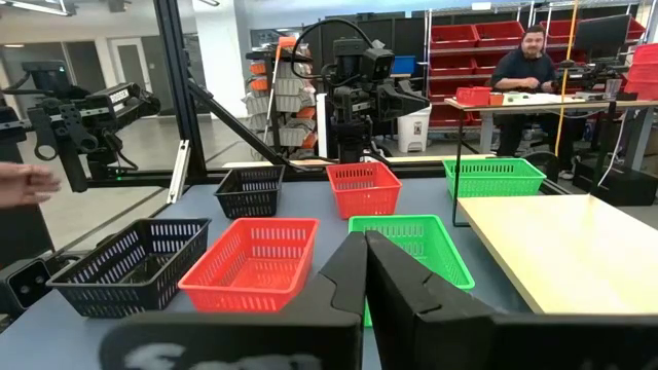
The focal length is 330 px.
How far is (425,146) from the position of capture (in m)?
3.438

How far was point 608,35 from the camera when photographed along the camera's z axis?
10.111 ft

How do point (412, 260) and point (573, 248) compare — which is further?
point (573, 248)

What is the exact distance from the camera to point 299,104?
8.779 ft

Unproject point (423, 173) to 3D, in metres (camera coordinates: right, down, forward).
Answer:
(0.206, -0.030, 0.730)

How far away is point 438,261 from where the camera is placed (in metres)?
0.395

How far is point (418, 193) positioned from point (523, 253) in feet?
1.016

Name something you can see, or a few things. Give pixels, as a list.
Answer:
- seated person (529, 62)

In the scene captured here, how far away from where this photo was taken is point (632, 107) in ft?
7.063

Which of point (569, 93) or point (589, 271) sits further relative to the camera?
point (569, 93)

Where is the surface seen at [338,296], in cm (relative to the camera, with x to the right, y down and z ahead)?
(0.2, 2.1, 6.3)

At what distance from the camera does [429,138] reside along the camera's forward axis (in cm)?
352.8

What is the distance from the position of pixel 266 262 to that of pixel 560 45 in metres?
3.708

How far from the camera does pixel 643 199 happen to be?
7.954 ft

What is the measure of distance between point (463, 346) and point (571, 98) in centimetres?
280.7

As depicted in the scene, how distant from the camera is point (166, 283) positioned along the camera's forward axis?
1.177 ft

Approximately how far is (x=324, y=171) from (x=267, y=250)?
13.49 inches

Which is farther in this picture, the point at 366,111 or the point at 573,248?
the point at 366,111
